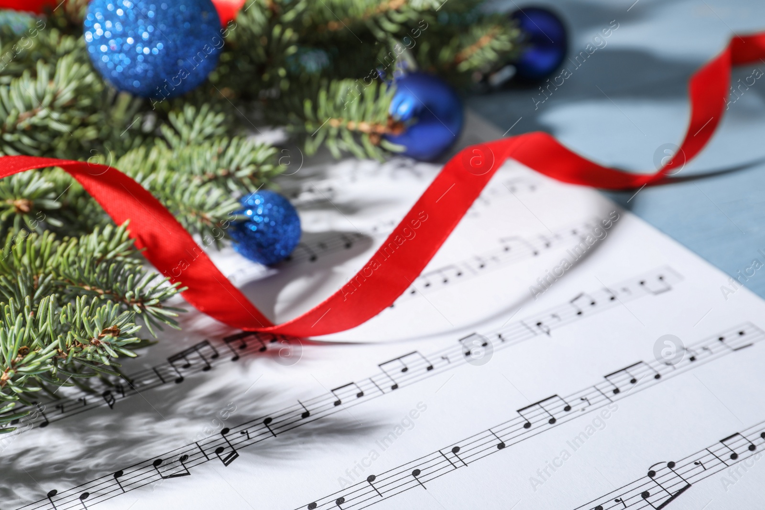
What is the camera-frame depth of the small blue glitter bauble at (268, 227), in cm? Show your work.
Edge pixels: (266, 190), (266, 265)
Real size across the view ≈ 2.8 cm
Apparent size = 265 − 190 = 75 px
Focal length ≈ 1870 px
Distance from the camera = focal length × real size / apparent size = 1870 × 2.8 / 75 = 69.8 cm
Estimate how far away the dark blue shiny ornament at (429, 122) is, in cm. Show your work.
Edge pixels: (424, 73), (424, 160)
Real size across the view ≈ 3.6 cm
Apparent size = 160 − 73 = 87 px
Distance from the camera = focal length × real size / apparent size = 1870 × 3.6 / 87 = 77.4 cm
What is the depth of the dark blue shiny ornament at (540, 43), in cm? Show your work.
Edge pixels: (537, 6), (537, 80)
Real size across the view ≈ 3.3 cm
Apparent size = 80 − 6 = 74 px
Distance from the camera = focal length × real size / apparent size = 1870 × 3.3 / 74 = 83.4 cm
